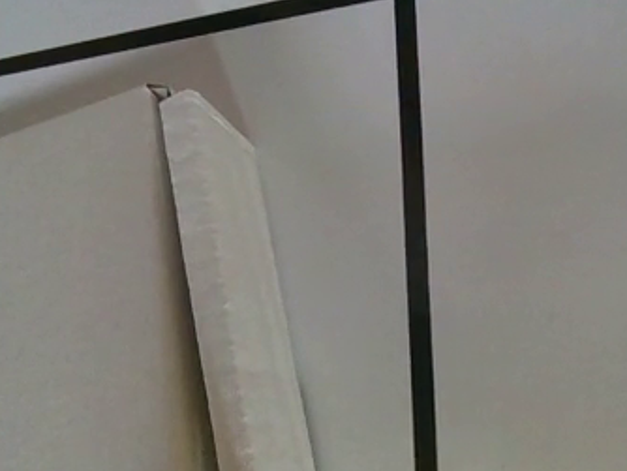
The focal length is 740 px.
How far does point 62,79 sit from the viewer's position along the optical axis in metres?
0.16

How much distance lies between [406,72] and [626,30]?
37 millimetres

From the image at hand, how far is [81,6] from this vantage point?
16.4cm

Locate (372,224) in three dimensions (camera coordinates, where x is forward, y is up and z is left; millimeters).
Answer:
(131, 2, -11)

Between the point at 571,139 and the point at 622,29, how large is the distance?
20mm

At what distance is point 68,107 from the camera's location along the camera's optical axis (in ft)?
0.53

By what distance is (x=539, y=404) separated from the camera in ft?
0.38

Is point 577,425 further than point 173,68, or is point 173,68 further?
point 173,68

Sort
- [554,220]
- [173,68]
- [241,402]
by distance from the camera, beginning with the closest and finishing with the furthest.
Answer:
[241,402] < [554,220] < [173,68]

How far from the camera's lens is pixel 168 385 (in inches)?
4.12

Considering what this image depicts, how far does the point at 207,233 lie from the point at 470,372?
0.05 metres

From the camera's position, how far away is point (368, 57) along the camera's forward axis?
0.14m

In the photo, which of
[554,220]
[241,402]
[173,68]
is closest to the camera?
[241,402]

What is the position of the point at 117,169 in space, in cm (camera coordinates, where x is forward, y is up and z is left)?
(11.7, 1.0, 3.0)

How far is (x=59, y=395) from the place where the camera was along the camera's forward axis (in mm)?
112

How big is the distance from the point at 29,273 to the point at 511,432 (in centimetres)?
8.1

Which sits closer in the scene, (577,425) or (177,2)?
(577,425)

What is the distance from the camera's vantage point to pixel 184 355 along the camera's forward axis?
0.10 metres

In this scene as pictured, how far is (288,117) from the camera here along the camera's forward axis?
141 millimetres

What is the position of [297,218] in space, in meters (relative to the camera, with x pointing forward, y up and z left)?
(0.136, 0.003, 0.003)

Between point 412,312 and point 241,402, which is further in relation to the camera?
point 412,312

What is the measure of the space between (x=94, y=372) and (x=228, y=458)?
0.03 m
